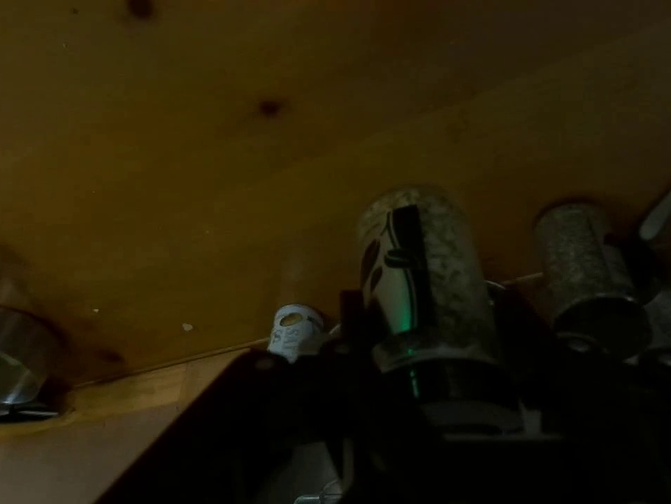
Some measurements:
In camera coordinates, the white can at 294,328 has a depth of 40 cm.
Seen from the camera, the table at 169,175 lies at a depth of 32 cm.
The depth of the surface at 45,217 is 36 cm.
Of the jar at 449,260 and the surface at 34,109, the one nearer the lens is the jar at 449,260.
Between the surface at 331,185 and the surface at 2,332, the one more in the foreground is the surface at 331,185.
Measured from the camera, the surface at 488,61 is 25 cm away.
